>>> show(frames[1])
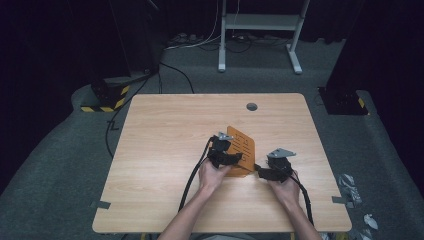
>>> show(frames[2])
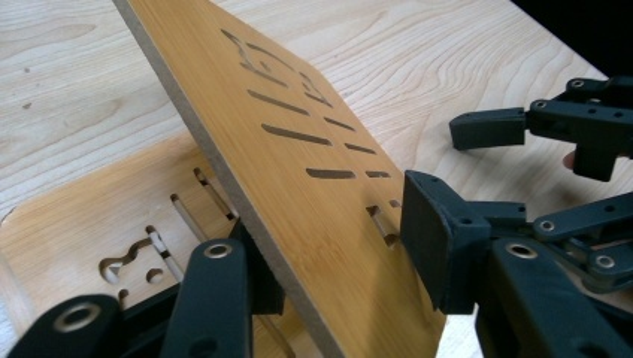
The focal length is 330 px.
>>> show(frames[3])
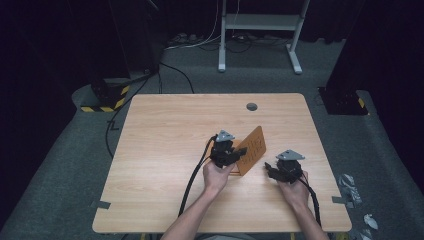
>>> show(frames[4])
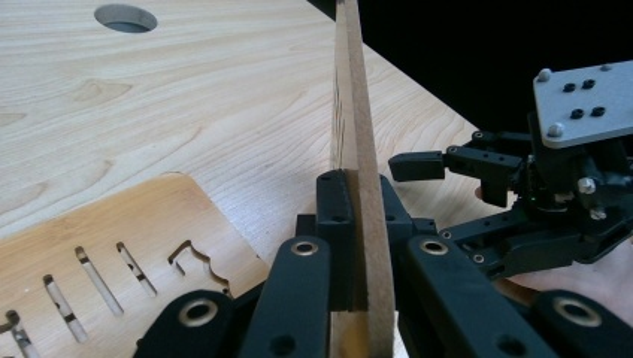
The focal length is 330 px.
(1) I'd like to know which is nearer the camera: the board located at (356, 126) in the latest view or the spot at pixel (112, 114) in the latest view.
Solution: board located at (356, 126) in the latest view
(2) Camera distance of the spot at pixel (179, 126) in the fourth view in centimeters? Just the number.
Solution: 23.4
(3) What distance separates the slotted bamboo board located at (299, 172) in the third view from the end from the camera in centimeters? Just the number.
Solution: 8.7
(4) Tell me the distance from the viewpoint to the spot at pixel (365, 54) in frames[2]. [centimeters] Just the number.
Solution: 23.4
